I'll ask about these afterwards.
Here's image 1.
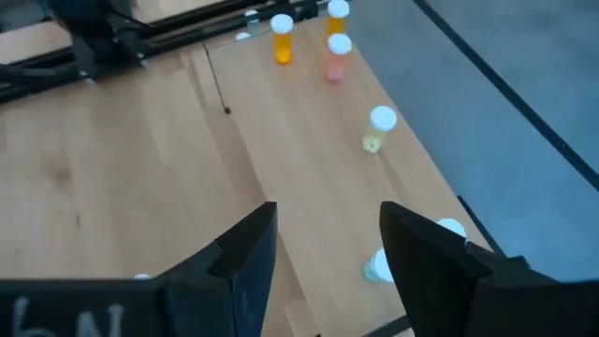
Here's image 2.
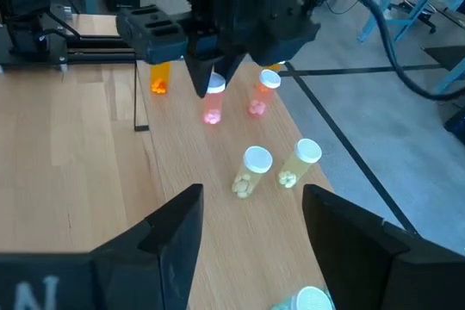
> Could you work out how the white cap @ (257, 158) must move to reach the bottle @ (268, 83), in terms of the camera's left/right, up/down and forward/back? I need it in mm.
right 23, up 91, forward 83
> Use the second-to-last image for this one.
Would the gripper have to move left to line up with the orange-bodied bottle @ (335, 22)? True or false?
False.
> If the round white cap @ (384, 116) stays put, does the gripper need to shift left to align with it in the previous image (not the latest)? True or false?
False.
